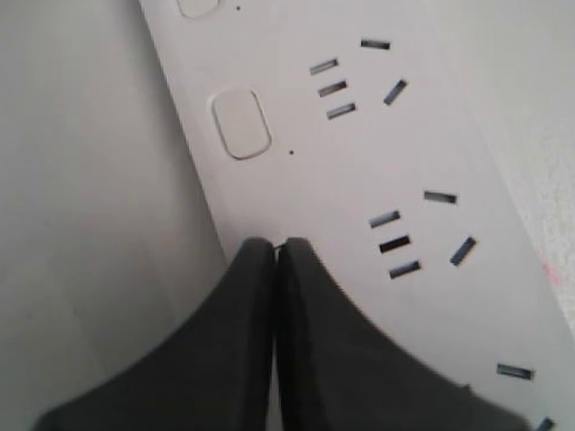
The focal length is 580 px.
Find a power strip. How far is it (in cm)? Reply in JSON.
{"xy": [254, 49], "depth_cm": 16.5}
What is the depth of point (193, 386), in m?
0.06
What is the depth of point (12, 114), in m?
0.19
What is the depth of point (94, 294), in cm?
17.8
